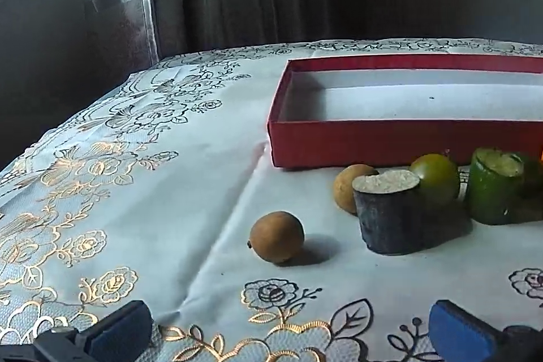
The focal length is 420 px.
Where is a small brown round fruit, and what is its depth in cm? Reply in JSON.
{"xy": [275, 238], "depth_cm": 20.0}
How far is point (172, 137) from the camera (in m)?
0.368
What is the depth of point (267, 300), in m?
0.184
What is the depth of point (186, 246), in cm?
22.7
